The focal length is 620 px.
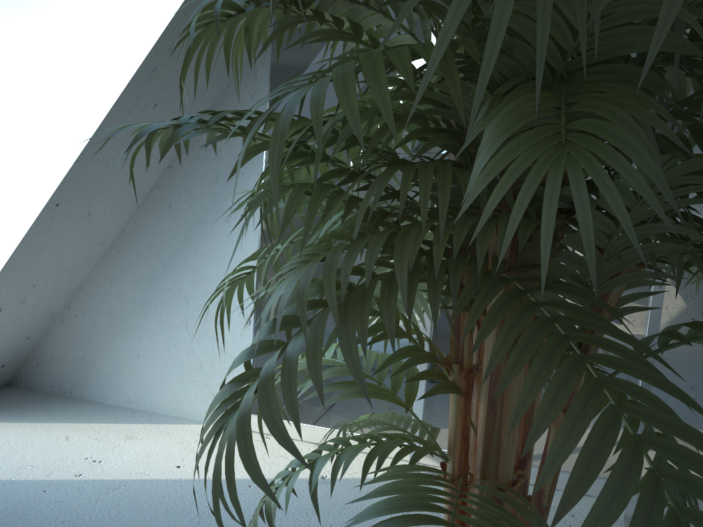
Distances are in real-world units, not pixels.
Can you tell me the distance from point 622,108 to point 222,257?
5.86ft

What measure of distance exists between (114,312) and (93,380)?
0.92 ft

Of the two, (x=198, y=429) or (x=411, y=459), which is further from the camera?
(x=198, y=429)

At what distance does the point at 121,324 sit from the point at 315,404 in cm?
78

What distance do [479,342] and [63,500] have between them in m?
1.46

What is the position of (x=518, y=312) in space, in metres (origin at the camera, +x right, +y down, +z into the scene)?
(0.15, 0.04, 0.54)

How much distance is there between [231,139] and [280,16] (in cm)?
135

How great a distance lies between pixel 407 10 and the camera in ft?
0.98

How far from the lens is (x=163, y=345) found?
7.21ft

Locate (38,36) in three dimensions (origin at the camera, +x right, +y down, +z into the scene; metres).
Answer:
(-0.87, -0.63, 1.72)

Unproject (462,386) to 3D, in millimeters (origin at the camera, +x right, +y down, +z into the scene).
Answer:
(128, 142, 716)

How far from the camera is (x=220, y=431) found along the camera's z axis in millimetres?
519

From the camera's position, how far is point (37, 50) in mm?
1726

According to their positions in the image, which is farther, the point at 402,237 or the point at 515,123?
the point at 402,237

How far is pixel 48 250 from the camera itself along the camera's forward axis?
1.94 m

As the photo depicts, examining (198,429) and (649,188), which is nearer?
(649,188)

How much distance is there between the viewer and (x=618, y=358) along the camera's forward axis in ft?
1.63

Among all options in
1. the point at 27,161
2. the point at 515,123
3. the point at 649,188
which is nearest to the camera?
the point at 649,188

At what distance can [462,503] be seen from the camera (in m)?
0.73

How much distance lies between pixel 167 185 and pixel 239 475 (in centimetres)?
100

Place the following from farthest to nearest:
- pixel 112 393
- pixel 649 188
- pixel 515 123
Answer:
pixel 112 393 > pixel 515 123 > pixel 649 188

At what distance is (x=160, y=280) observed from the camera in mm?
2180

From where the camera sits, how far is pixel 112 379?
2.27m
